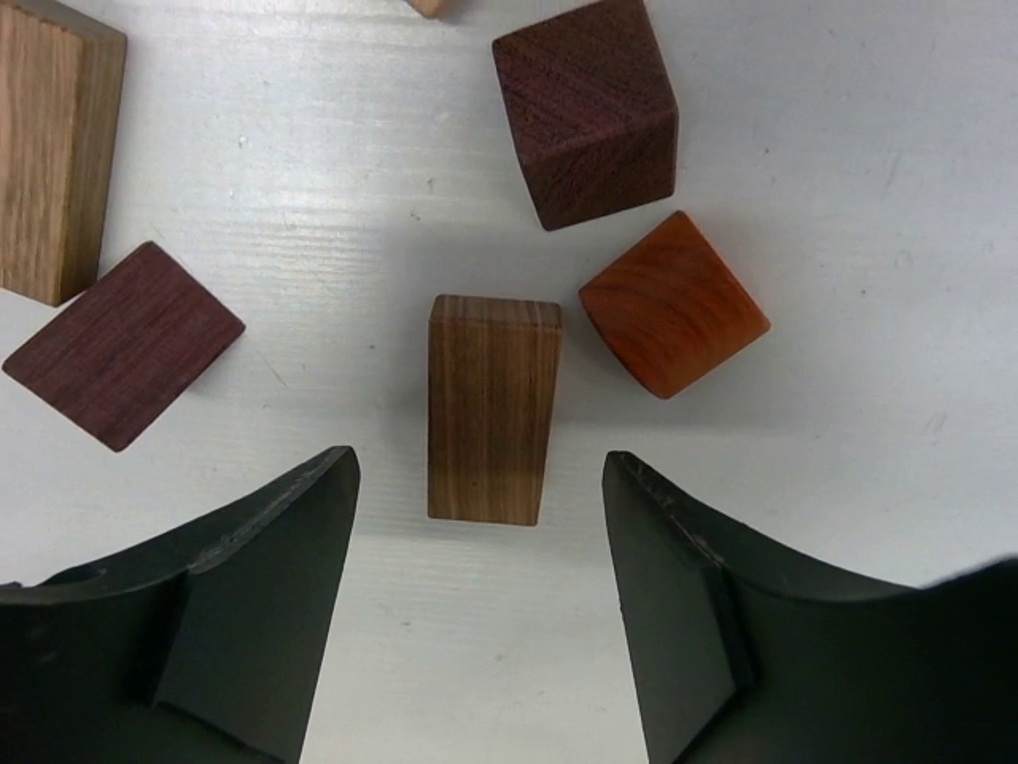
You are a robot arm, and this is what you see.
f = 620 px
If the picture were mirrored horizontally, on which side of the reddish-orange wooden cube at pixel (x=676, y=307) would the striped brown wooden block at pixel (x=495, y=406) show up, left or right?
right
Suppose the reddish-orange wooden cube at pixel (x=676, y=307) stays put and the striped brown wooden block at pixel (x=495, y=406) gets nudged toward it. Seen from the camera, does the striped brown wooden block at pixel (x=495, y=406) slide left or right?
right
